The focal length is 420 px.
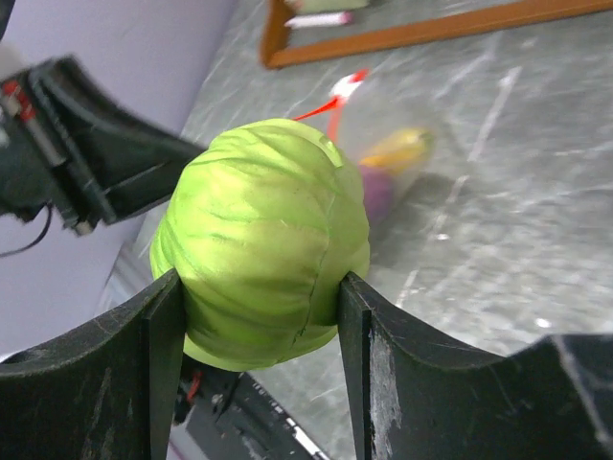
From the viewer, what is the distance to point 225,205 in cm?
12.5

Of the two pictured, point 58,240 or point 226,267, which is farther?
point 58,240

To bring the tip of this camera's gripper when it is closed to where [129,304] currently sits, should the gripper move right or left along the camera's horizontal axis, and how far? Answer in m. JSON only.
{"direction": "left", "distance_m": 0.031}

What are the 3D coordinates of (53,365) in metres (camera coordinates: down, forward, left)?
(0.022, 0.063, 0.040)

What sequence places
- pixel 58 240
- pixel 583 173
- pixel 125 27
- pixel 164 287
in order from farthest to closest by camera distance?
pixel 58 240, pixel 125 27, pixel 583 173, pixel 164 287

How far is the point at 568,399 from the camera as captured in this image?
0.120 feet

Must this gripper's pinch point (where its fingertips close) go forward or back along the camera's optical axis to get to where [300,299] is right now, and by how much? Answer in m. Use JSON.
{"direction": "back", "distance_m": 0.022}

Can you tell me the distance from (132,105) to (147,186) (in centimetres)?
47.9

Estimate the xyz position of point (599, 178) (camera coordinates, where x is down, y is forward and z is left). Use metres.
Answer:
(-0.041, 0.348, -0.236)

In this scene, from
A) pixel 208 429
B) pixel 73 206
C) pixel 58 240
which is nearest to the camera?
pixel 73 206

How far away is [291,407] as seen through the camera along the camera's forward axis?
0.475 m

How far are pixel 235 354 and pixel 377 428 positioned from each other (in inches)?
2.26

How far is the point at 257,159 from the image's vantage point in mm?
134

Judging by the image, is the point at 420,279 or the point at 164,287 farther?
the point at 420,279

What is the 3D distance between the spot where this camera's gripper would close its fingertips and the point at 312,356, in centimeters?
34.9

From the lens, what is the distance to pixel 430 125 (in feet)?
1.470

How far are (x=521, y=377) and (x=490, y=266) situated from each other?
1.214 feet

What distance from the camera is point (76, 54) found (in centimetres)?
58.9

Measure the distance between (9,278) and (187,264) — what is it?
27.09 inches

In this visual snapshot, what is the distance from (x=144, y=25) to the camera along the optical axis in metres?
0.639

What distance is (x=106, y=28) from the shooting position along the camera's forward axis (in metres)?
0.604

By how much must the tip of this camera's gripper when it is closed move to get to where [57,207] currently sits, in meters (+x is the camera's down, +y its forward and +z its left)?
(-0.032, 0.096, 0.138)

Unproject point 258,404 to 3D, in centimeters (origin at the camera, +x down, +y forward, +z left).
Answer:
(21.3, 50.3, 6.0)

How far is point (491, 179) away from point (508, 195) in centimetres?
2.2

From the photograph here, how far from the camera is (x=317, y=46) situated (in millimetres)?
545

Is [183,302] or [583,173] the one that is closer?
[183,302]

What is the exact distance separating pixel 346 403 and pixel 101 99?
364mm
